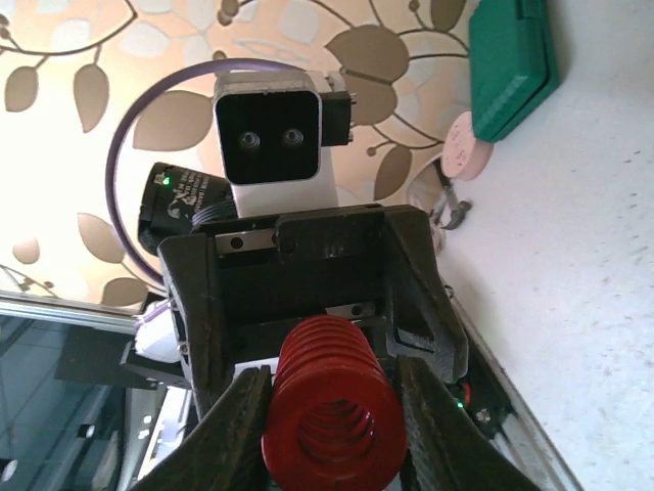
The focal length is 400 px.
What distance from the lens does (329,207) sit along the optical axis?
7.65 inches

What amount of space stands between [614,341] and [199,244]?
1.118 ft

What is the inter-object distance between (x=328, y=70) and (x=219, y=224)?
536 millimetres

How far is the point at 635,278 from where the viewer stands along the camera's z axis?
316 mm

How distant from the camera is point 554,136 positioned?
1.440 ft

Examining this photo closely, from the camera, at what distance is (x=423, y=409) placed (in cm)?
7.0

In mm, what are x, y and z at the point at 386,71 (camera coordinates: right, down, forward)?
(102, -281, 644)

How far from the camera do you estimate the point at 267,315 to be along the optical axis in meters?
0.190

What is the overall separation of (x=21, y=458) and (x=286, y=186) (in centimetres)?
501.7

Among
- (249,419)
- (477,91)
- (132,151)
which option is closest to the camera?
(249,419)

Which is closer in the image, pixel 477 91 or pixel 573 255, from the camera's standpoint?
pixel 573 255

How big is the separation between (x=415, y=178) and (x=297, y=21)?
12.81 inches

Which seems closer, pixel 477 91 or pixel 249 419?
pixel 249 419

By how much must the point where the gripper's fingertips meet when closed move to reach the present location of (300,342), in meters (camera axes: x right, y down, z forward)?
(-0.007, -0.007, 0.011)

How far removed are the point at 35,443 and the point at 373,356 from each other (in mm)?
5087

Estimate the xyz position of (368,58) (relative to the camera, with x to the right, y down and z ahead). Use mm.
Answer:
(71, -296, 633)

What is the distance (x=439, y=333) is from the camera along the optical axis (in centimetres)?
13.0

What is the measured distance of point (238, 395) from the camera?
0.075 metres

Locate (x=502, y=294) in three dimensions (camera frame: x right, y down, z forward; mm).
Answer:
(216, 61, 478)

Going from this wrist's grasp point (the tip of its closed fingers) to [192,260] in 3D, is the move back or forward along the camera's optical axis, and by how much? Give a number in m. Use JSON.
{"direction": "forward", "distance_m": 0.059}

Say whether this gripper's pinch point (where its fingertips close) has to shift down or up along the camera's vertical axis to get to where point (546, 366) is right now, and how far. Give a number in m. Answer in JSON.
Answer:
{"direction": "down", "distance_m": 0.089}

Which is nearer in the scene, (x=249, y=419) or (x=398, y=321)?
(x=249, y=419)

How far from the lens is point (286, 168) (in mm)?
169

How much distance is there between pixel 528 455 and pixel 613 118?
335 mm

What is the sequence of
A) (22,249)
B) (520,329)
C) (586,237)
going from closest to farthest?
(586,237), (520,329), (22,249)

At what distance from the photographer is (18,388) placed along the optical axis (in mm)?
3790

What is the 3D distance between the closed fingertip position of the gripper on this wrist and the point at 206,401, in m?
0.045
